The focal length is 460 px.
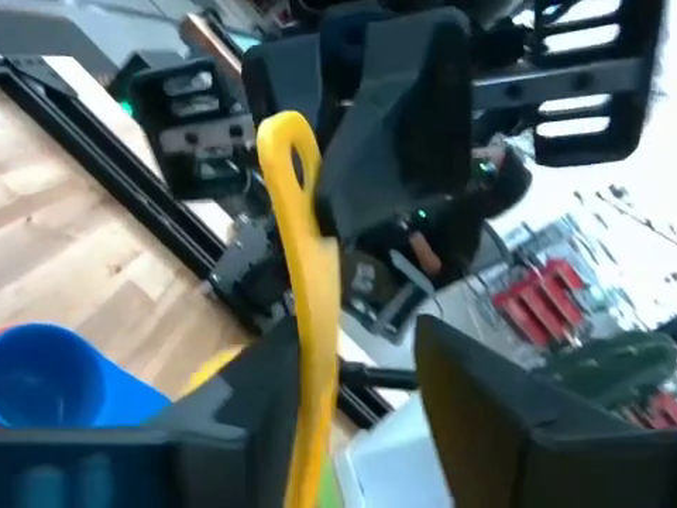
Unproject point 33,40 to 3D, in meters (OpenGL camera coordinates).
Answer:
(-1.560, 1.092, -2.262)

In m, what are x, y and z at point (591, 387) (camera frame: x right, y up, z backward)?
(0.227, -0.120, -0.414)

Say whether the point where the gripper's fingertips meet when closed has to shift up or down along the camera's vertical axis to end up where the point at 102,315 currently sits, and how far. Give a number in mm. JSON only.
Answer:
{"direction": "down", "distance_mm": 34}

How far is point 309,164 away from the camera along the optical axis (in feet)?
0.34

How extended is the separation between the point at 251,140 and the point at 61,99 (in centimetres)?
47.2

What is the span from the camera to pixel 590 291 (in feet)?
15.03

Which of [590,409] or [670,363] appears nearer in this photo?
[590,409]

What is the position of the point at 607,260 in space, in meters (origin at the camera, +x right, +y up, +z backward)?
(2.592, -0.062, -4.470)

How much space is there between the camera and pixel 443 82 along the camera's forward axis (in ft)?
0.46

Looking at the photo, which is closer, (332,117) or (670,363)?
(332,117)

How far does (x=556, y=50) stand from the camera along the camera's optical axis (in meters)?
0.16

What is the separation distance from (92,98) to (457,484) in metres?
0.68

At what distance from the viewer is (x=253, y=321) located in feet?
1.84

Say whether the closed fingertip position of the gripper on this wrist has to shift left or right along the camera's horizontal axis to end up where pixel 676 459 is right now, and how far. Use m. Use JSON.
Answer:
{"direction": "right", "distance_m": 0.022}

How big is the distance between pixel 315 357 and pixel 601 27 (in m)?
0.14

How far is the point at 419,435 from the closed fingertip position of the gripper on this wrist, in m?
0.40

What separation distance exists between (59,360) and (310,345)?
0.26 metres

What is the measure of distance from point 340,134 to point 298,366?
0.196 feet

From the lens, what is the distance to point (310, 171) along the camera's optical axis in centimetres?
10.4

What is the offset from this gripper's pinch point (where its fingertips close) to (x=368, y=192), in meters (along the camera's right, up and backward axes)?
(0.001, 0.036, -0.009)

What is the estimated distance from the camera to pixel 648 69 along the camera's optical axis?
0.14m

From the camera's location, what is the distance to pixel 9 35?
2.12 m

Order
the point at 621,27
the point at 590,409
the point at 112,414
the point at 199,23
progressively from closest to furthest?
1. the point at 590,409
2. the point at 621,27
3. the point at 112,414
4. the point at 199,23

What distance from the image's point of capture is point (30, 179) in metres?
0.43

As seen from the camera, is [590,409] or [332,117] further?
[332,117]

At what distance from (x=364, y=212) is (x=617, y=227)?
5049 millimetres

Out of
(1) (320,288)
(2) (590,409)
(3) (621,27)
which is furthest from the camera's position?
(3) (621,27)
